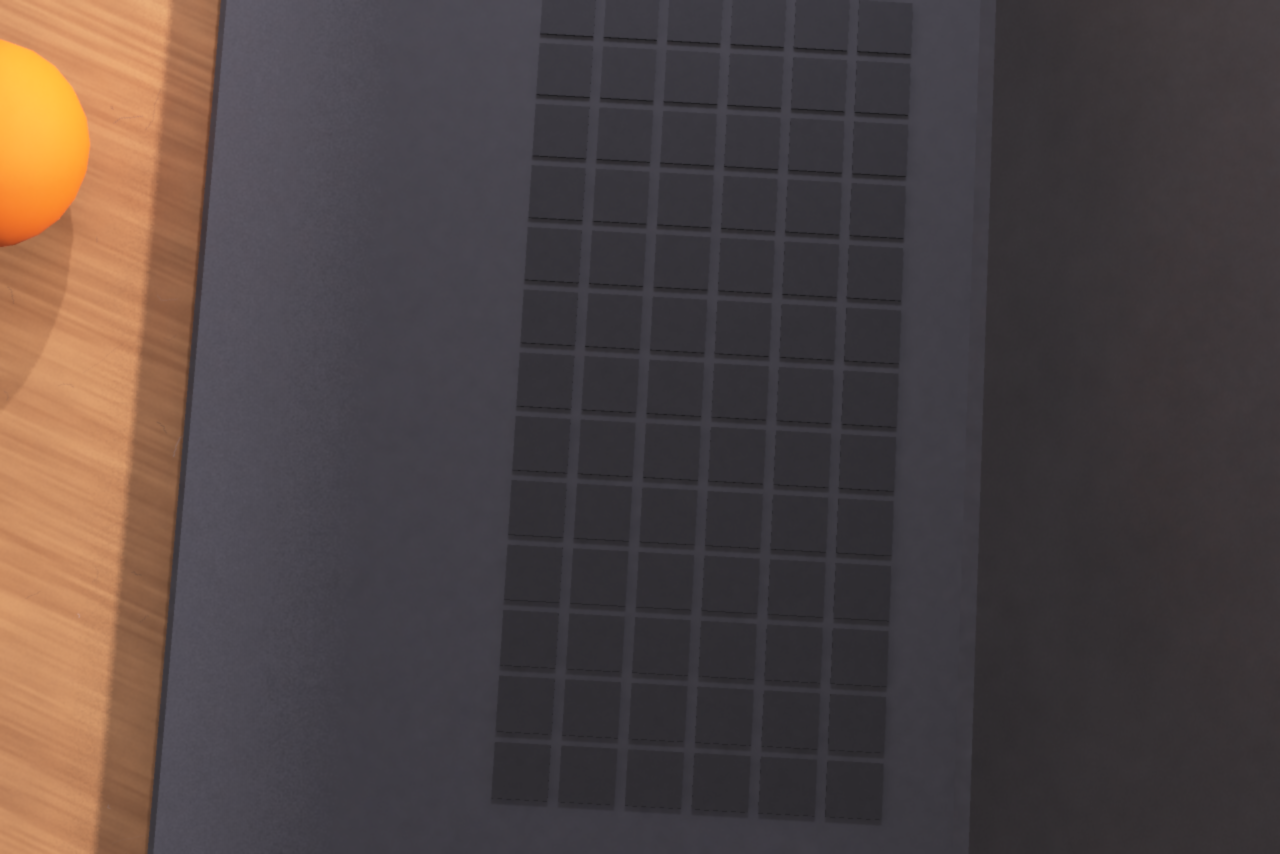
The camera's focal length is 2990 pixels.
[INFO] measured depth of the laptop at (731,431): 87cm.
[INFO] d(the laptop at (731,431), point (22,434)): 21cm.
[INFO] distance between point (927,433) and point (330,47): 21cm.
